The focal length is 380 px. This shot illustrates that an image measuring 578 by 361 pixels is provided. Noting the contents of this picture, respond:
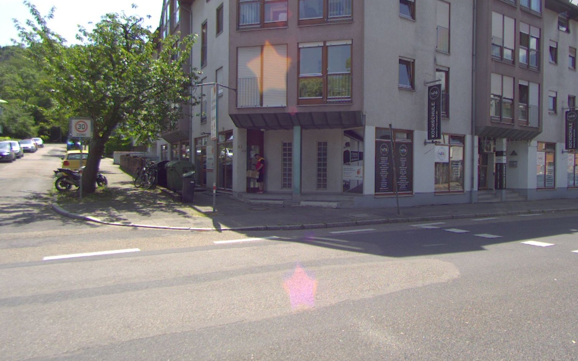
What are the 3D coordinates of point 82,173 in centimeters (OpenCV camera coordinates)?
(-775, -28, 1456)

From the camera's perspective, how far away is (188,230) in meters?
9.39

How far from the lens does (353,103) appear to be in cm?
1329

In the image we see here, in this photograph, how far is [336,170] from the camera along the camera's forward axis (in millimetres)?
15613

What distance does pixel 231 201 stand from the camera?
47.9 ft

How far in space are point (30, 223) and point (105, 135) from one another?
20.9 feet

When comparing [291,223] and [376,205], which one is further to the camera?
[376,205]

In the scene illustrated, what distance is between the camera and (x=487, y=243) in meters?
7.68

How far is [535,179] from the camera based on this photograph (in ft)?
84.2

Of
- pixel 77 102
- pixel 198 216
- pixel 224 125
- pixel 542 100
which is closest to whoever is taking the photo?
pixel 198 216

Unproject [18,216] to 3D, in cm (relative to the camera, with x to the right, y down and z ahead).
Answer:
(-718, 92, 1037)

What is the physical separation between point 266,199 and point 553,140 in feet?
59.9

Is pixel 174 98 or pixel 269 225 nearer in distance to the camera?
pixel 269 225

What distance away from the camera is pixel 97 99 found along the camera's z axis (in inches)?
566

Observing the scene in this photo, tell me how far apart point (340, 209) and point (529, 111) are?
13215mm

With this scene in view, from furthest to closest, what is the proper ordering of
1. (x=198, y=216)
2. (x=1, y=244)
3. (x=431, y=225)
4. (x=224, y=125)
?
1. (x=224, y=125)
2. (x=198, y=216)
3. (x=431, y=225)
4. (x=1, y=244)

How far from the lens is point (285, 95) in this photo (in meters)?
13.9

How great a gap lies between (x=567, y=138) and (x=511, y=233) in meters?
17.3

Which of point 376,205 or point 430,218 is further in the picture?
point 376,205

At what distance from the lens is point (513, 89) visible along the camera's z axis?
18508 mm

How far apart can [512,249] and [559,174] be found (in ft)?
63.7

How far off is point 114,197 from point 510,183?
64.9 ft

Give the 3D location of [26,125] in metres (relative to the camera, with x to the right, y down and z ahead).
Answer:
(-43.73, -8.87, 64.66)
